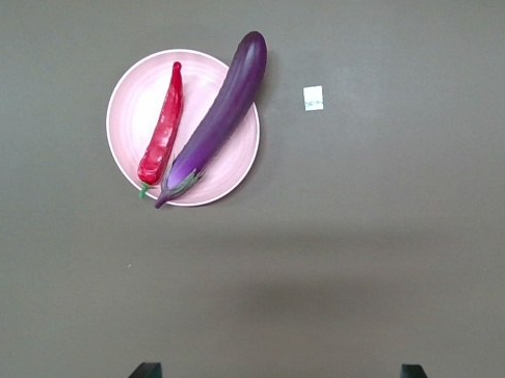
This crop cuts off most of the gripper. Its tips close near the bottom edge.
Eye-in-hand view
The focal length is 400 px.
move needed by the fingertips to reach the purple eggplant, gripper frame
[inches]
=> 3.0 left / 7.0 up / 13.0 forward
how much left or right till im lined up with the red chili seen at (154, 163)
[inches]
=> 7.4 left
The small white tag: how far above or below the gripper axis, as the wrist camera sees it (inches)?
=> 7.6 up
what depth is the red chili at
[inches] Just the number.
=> 20.4
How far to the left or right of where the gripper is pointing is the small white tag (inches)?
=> 0.6 right
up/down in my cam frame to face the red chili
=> up
